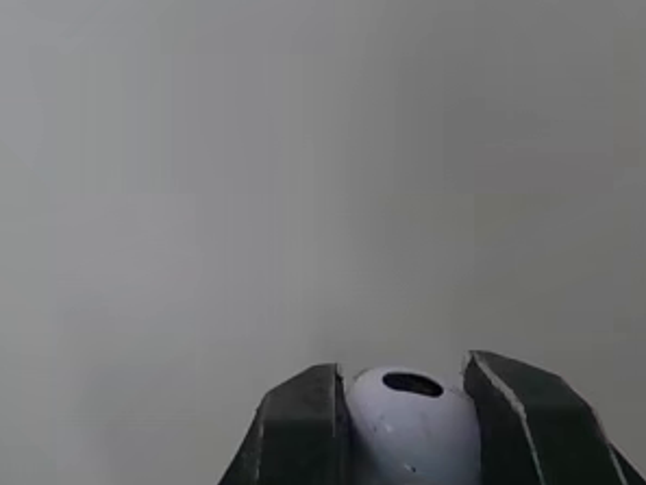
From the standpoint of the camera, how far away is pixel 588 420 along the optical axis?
0.075 m

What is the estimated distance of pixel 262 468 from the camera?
0.237 ft

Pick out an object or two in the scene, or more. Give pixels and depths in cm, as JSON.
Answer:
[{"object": "white earbud", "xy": [405, 431], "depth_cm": 8.7}]

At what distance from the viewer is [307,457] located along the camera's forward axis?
0.237 feet

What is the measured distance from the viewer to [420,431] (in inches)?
3.43
